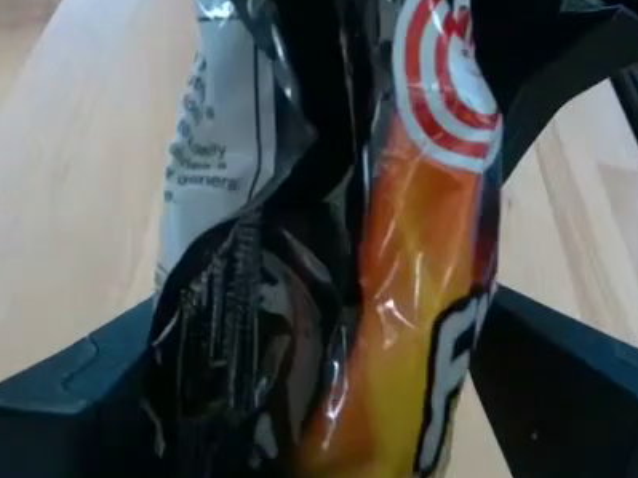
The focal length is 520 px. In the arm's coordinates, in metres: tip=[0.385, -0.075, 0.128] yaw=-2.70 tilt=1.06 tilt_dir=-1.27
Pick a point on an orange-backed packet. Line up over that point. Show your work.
Orange-backed packet: at (376, 438)
Going straight down, the gripper lands at: (330, 292)
Offset right in the picture ≈ -0.005 m (as if seen from straight overhead; perspective puts the point's pixel right of the landing spot)
Offset up in the picture ≈ -0.035 m
Picture right, in the arm's axes = (cos(yaw), sin(yaw)) = (cos(-2.70), sin(-2.70)) = (-0.904, -0.427)
Picture up, in the arm's axes = (-sin(yaw), cos(yaw)) = (0.427, -0.904)
Move = offset right × picture right + offset up × picture up = -0.005 × (-0.904, -0.427) + (-0.035) × (0.427, -0.904) = (-0.010, 0.034) m
Target = tip + move = (0.385, -0.075) + (-0.010, 0.034) = (0.375, -0.041) m
Distance to move = √((-0.010)² + 0.034²) = 0.035 m
Lined up before moving (within 0.02 m)? 0.035 ≥ 0.02, so no
